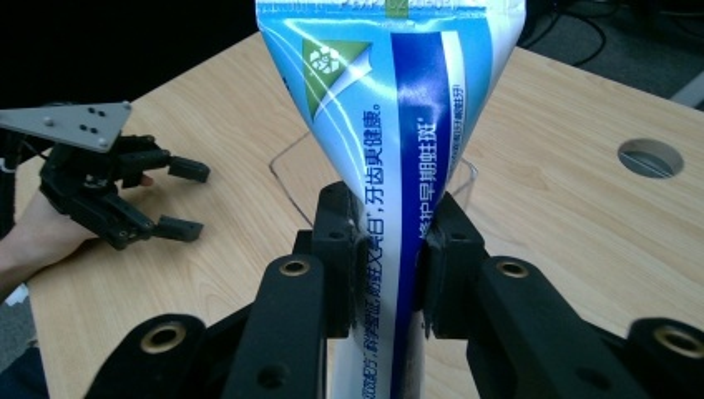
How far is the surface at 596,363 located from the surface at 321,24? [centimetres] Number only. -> 7.7
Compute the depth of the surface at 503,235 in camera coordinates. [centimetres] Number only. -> 30.2
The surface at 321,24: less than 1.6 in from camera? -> no
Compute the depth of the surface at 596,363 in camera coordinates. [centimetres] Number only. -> 5.0
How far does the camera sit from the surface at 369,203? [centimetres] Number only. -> 8.2
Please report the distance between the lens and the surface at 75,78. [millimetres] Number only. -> 706
